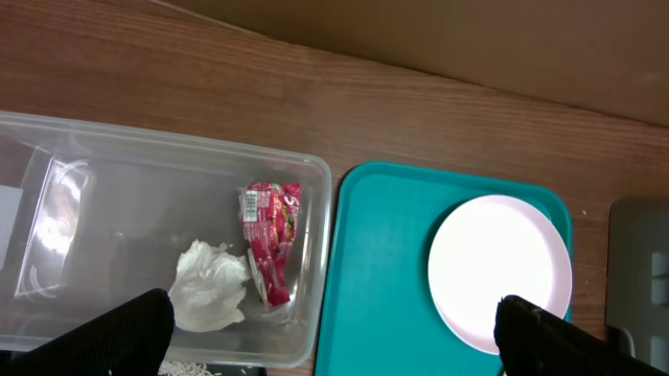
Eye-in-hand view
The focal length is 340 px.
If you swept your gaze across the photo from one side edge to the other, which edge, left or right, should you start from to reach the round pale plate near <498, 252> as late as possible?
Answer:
left
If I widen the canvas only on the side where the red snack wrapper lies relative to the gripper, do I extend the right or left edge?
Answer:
left
